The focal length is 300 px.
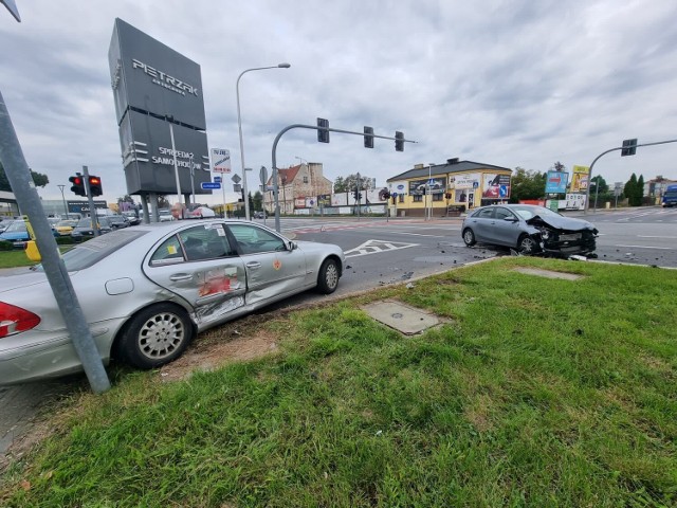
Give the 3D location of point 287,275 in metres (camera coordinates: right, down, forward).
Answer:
(-0.78, 0.33, 4.54)

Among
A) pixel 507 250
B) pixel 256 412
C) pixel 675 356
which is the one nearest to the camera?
pixel 256 412

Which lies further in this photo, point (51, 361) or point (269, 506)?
point (51, 361)

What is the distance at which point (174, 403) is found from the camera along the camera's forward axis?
91.4 inches

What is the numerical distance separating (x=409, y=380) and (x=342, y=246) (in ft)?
36.4

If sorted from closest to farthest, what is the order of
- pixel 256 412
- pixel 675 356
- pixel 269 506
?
pixel 269 506
pixel 256 412
pixel 675 356

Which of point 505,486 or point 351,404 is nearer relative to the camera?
point 505,486

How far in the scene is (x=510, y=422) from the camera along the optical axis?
2016 mm

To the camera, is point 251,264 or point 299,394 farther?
point 251,264

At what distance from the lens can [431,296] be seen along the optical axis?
458 centimetres

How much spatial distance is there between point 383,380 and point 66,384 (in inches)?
115

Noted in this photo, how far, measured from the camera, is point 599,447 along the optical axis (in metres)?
1.80

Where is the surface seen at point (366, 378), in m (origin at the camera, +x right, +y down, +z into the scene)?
(0.24, 1.07, 2.57)

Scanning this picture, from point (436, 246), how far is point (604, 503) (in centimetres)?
1096

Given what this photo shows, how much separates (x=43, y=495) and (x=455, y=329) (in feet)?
11.3

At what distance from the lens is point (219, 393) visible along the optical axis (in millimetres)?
2434

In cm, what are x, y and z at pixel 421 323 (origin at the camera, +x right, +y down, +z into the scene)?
(103, 86, 370)

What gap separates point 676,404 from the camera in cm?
209

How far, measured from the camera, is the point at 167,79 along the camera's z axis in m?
16.5

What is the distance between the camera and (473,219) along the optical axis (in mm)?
10797

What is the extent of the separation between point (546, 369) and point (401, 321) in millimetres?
1588

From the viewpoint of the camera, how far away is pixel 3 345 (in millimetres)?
2178

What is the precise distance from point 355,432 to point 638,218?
35530mm
